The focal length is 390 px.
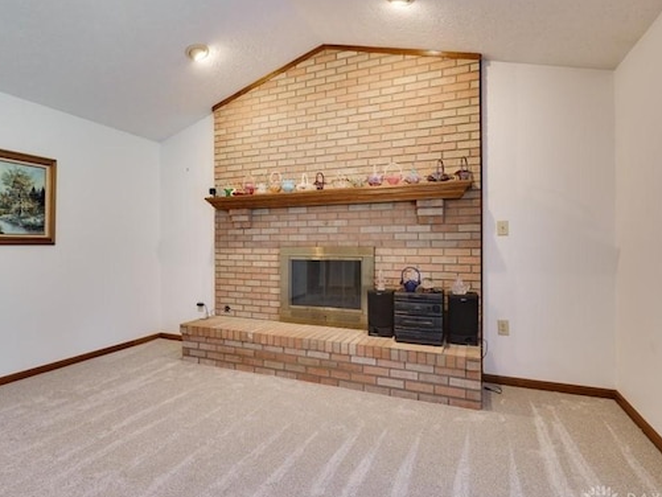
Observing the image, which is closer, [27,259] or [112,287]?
[27,259]

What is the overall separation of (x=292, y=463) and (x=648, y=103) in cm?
279

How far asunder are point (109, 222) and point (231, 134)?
1523 mm

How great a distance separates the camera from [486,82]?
3155mm

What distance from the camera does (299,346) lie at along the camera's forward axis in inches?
124

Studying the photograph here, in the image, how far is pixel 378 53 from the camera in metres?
3.40

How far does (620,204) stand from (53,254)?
4.40 metres

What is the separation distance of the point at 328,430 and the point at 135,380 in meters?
1.70

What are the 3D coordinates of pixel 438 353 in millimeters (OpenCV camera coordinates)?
(726, 719, 2783)

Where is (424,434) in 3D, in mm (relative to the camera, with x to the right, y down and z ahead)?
(531, 1066, 2336)

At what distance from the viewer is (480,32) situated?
2.73 meters

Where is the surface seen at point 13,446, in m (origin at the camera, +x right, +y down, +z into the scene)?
(-1.72, 1.07, 2.05)

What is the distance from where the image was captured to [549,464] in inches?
80.8

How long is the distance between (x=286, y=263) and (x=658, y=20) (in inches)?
119

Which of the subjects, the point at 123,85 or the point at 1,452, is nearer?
the point at 1,452

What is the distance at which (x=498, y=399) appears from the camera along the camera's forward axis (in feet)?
9.38

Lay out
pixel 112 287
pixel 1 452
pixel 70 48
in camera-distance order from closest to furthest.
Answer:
pixel 1 452 → pixel 70 48 → pixel 112 287

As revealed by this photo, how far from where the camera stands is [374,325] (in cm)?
318

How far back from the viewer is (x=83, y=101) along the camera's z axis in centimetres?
322

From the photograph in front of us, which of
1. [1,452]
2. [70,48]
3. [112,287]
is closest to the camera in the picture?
[1,452]

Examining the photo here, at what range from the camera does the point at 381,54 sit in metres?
3.39

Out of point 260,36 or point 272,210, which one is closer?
point 260,36

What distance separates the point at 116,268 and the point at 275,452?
2760 millimetres
